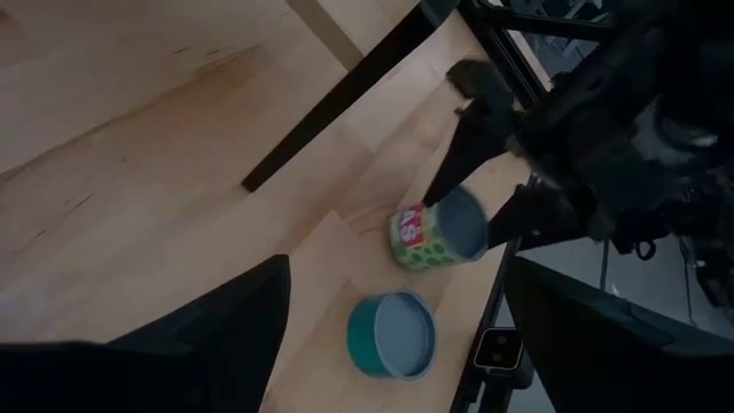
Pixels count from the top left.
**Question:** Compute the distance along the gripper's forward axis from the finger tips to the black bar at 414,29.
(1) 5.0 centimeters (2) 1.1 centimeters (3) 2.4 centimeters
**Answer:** (1)

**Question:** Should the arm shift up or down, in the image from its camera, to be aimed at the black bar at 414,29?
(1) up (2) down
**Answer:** (1)

